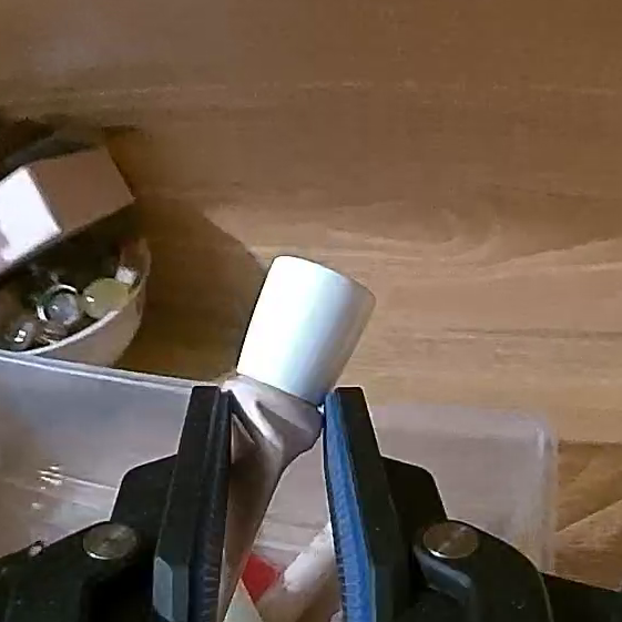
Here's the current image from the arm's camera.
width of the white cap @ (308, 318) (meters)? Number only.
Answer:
0.020
